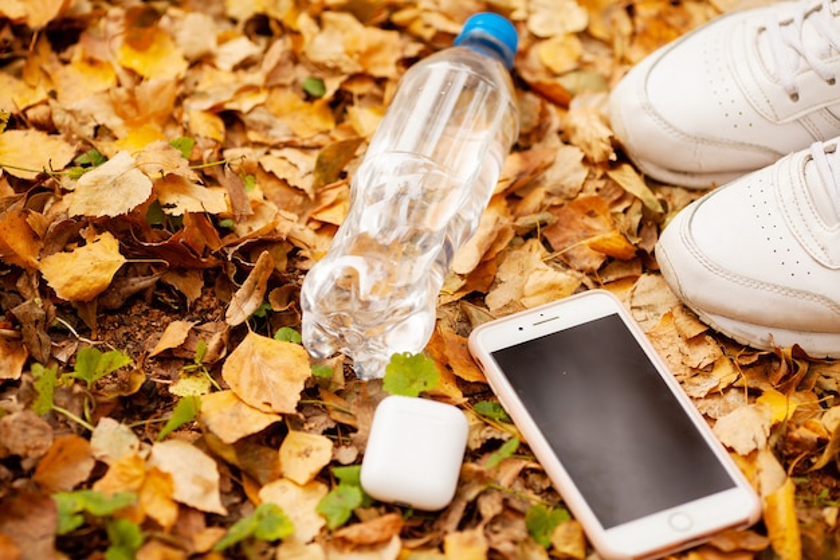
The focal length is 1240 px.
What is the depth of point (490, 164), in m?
0.654
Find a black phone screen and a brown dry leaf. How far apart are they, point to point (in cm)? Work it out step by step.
Black phone screen: pixel (613, 421), depth: about 55.5 cm
Brown dry leaf: pixel (353, 47), depth: about 69.3 cm
Gap in the image plane: about 23.0 cm
Depth gap = 69.3 - 55.5 = 13.8 cm
Total distance = sqrt(gap in the image plane^2 + depth gap^2) = sqrt(23.0^2 + 13.8^2) = 26.8 cm
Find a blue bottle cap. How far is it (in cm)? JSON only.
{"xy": [491, 35], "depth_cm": 65.0}
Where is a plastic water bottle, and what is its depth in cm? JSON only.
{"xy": [416, 202], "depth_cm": 62.1}
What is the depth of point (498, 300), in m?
0.611
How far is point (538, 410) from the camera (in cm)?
55.7
